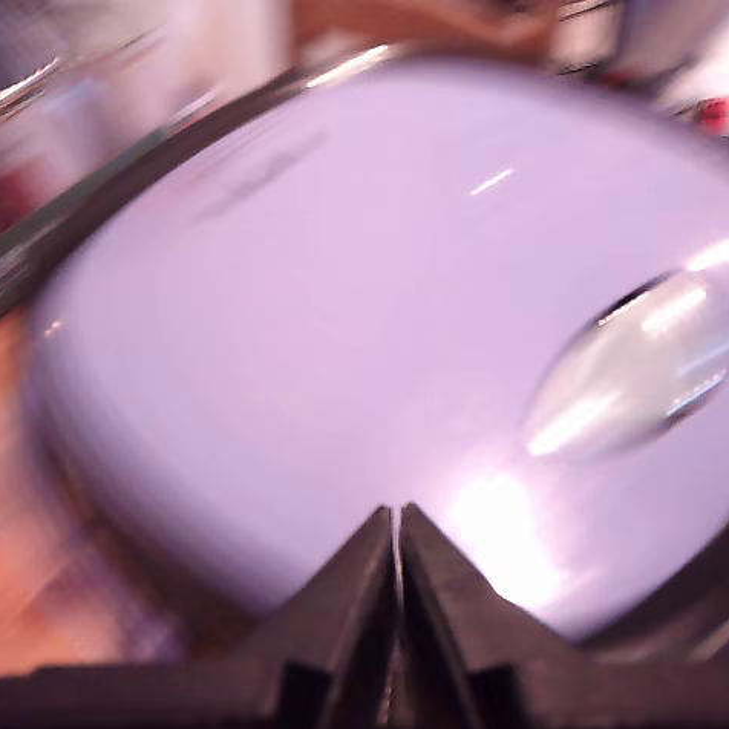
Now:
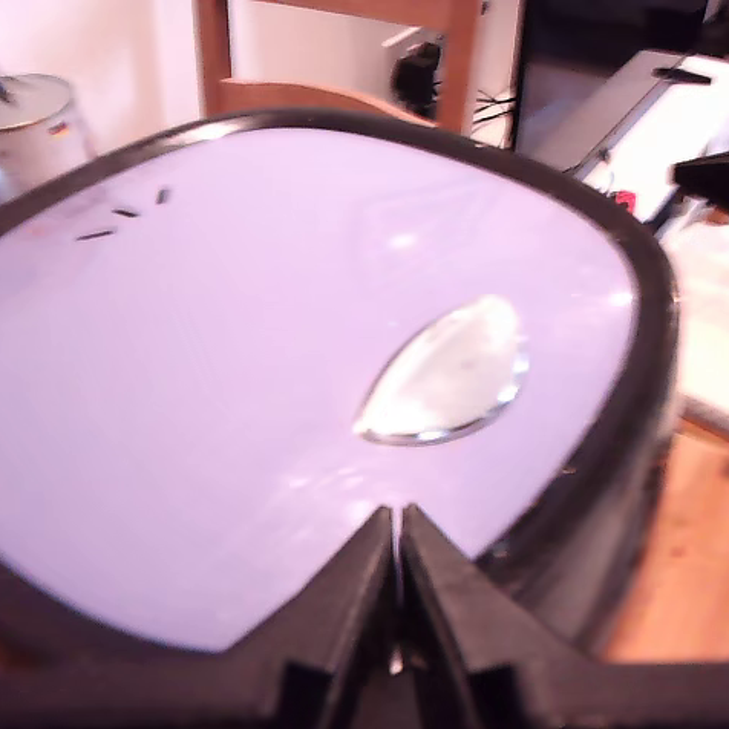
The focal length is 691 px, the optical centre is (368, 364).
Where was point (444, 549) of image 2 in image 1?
on the gripper
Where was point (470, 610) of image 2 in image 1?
on the gripper
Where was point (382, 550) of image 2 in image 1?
on the gripper
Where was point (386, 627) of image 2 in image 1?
on the gripper
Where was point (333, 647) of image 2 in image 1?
on the gripper
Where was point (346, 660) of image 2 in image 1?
on the gripper
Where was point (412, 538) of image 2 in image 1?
on the gripper
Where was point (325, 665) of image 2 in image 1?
on the gripper
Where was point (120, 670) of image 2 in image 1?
on the gripper
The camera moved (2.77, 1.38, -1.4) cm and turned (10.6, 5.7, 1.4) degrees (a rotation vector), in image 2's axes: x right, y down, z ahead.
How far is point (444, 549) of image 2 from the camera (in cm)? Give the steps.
In image 1: it moves with the camera, so can't triangulate
Depth ~ 11.0 cm
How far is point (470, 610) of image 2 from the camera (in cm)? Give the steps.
In image 1: it moves with the camera, so can't triangulate
Depth ~ 9.0 cm
